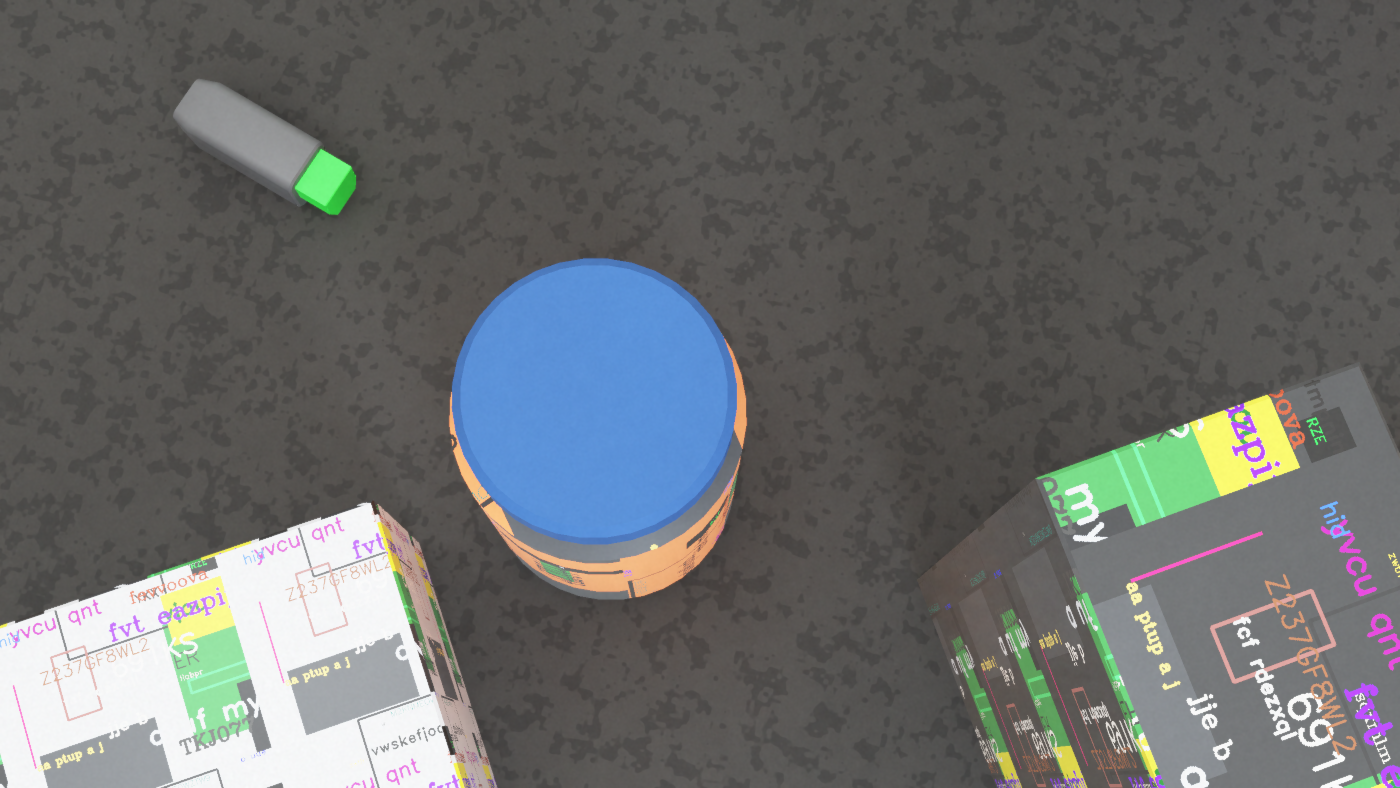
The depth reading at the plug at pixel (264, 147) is 50.0 centimetres.
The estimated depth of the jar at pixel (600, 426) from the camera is 38.9 centimetres.
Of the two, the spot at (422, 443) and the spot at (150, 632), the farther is the spot at (422, 443).
